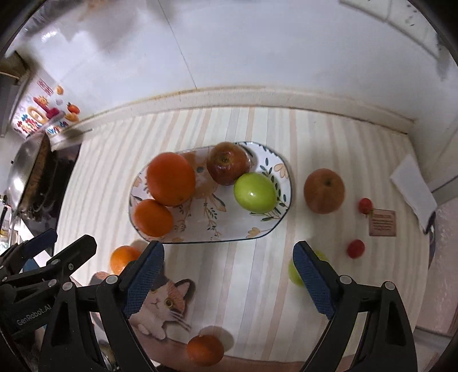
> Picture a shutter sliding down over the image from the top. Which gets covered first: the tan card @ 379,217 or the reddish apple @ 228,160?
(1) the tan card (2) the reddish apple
2
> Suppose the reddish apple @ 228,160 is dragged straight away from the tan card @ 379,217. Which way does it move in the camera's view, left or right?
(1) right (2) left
2
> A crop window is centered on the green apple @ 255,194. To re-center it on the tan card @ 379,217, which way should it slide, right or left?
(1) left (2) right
2
